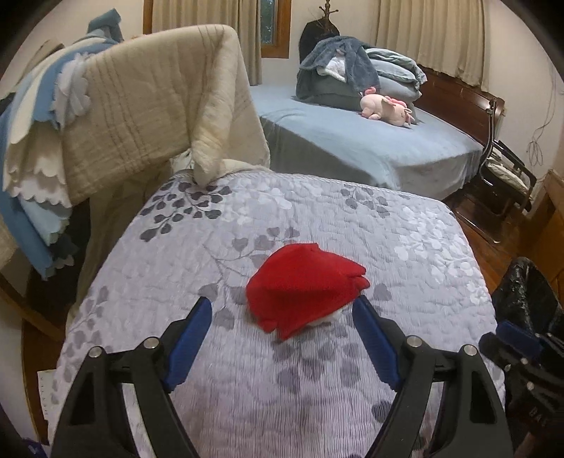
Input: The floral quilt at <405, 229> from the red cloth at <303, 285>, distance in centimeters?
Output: 22.8 cm
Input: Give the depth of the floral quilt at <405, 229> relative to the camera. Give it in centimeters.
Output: 29.4 cm
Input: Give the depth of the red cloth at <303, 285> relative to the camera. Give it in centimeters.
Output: 15.7 cm
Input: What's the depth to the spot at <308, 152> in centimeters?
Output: 72.1 cm
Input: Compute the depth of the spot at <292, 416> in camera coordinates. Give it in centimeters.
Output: 13.7 cm
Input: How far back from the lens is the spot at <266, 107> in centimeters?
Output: 97.1 cm
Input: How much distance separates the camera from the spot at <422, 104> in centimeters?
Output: 163.1 cm
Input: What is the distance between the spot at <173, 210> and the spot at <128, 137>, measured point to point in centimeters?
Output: 18.0 cm
